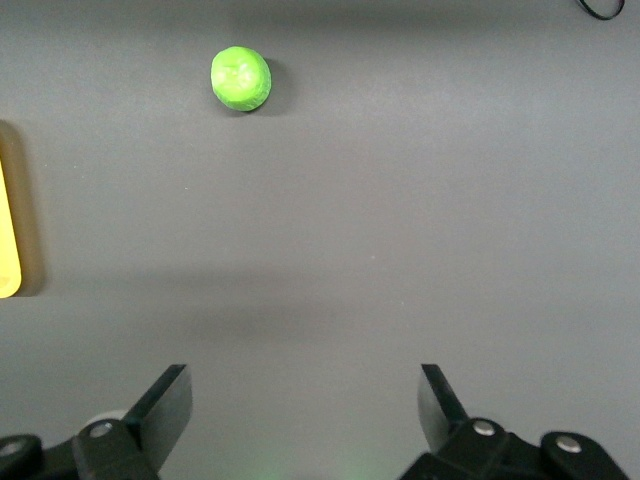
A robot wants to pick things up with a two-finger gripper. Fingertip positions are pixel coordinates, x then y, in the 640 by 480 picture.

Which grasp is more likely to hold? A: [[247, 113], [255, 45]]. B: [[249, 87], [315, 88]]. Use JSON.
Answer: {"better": "A", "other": "finger_hits_object"}

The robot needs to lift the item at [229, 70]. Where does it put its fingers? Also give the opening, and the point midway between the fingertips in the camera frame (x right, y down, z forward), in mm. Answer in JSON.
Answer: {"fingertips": [[220, 107], [264, 51]], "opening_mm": 90, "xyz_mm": [-102, -205, 488]}

